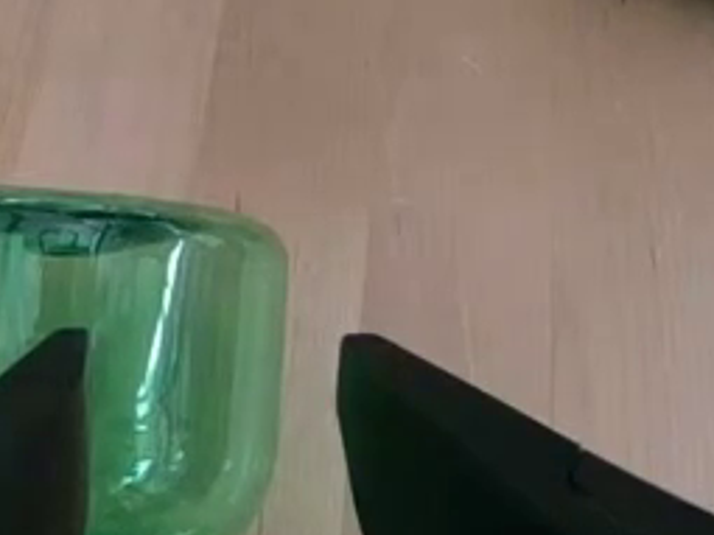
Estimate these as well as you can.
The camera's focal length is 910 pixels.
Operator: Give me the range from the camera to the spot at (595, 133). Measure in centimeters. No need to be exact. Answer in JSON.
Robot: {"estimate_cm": 26}
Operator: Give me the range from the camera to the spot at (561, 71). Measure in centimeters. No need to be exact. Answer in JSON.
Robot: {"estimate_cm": 27}
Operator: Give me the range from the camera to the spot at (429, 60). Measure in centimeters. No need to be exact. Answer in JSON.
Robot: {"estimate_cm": 26}
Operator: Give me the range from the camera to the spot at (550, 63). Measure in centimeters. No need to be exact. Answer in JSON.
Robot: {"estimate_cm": 27}
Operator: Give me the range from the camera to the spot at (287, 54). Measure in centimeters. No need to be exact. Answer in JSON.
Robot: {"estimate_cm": 25}
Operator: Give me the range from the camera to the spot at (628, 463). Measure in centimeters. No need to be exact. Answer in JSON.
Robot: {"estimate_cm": 23}
